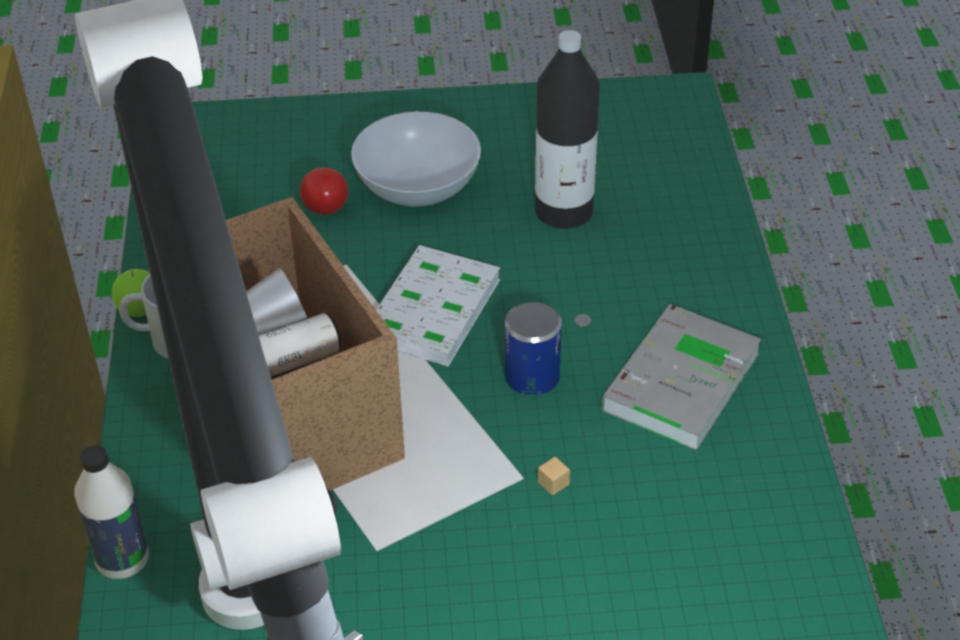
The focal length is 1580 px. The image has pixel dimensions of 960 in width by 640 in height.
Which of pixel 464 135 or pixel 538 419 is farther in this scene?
pixel 464 135

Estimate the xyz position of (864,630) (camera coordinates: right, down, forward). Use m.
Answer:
(0.448, 0.362, 1.840)

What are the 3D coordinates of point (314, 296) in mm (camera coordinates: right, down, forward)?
(-220, -31, 2096)

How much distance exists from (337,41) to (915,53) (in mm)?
1543

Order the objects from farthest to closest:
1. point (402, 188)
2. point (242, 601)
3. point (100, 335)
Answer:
point (100, 335) > point (402, 188) > point (242, 601)

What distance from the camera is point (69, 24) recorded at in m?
4.335

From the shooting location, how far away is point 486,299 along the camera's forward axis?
223.7cm

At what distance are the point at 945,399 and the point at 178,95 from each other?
2.372m

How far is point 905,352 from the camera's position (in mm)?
3411

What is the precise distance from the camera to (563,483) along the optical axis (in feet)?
6.527

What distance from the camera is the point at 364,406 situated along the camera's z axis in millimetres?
1926

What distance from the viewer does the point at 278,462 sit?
1.216 m

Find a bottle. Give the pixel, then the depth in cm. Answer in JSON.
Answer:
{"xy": [566, 136], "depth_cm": 222.6}

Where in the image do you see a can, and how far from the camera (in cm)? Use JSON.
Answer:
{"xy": [300, 343], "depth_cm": 195.5}

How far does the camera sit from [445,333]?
215.8 cm

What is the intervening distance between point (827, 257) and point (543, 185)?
1499 mm

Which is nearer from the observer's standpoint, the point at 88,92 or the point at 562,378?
the point at 562,378

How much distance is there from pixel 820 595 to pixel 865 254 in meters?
1.887

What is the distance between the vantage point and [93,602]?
188.0 cm
